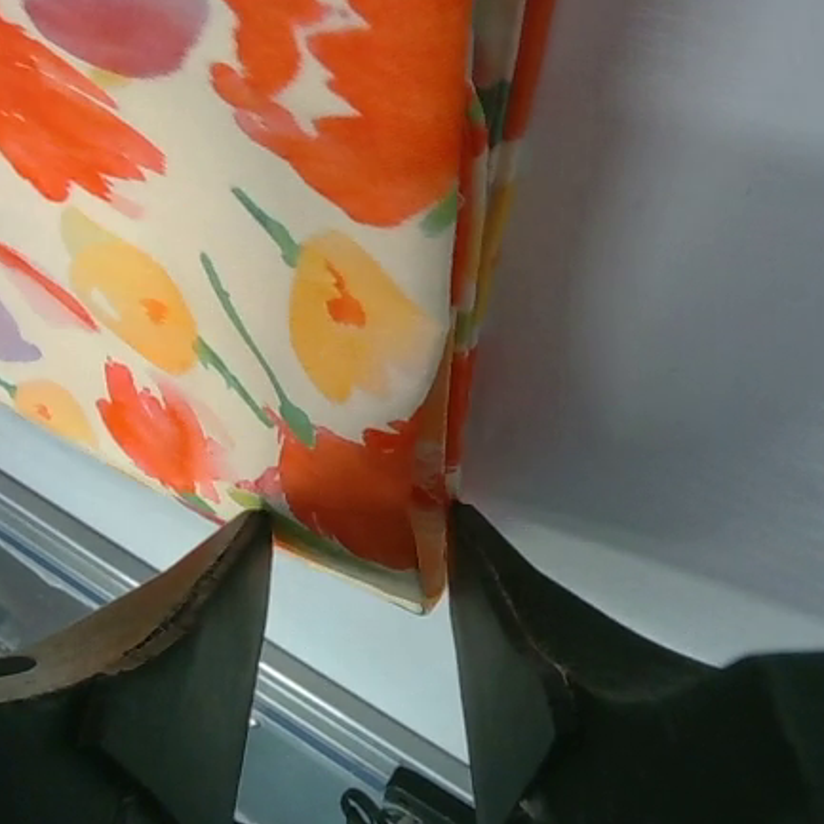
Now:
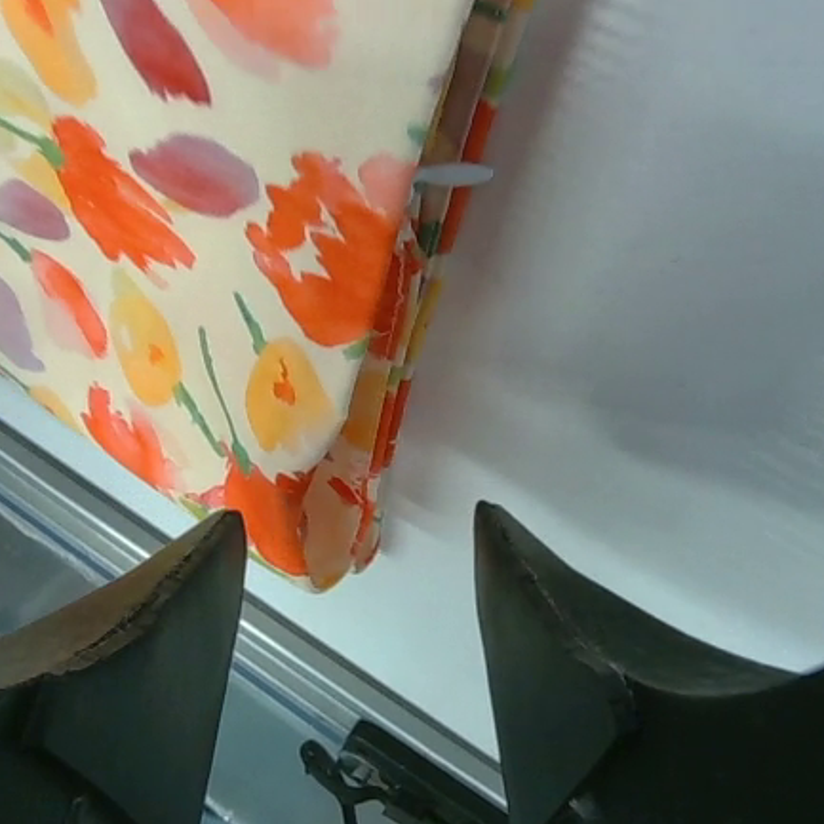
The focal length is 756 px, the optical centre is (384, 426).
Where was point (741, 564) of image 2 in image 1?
[786, 586]
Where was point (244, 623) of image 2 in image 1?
[268, 667]
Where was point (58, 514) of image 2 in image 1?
[77, 563]
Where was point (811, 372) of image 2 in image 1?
out of view
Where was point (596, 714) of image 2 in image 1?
on the gripper
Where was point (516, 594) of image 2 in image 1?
on the gripper
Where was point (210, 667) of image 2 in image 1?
on the gripper
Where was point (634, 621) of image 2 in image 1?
on the gripper
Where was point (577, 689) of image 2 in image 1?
on the gripper
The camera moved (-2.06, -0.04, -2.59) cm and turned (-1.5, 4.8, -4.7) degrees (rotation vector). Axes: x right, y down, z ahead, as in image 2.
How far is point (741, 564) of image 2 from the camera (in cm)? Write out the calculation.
Same point in image 1: (786, 586)
Lens distortion: small
With the camera's turn undone = (786, 586) rotated by (1.5, -4.8, 4.7) degrees = (693, 588)
Disparity in x = 693 - 741 = -48 px
Pixels from centre = 693 - 384 = 309 px
Depth = (focal length * move right - pixels from centre * move ahead) / disparity = (756 * (-2.06) - 309 * (-2.59)) / (-48) = (-1557.36 - (-800.31)) / (-48) = -757.05 / (-48) = 15.8 cm
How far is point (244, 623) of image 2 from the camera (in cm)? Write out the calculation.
Same point in image 1: (268, 667)
Lens distortion: small
With the camera's turn undone = (268, 667) rotated by (1.5, -4.8, 4.7) degrees = (185, 636)
Disparity in x = 185 - 244 = -59 px
Pixels from centre = 185 - 384 = -199 px
Depth = (focal length * move right - pixels from centre * move ahead) / disparity = (756 * (-2.06) - (-199) * (-2.59)) / (-59) = (-1557.36 - 515.41) / (-59) = -2072.77 / (-59) = 35.1 cm
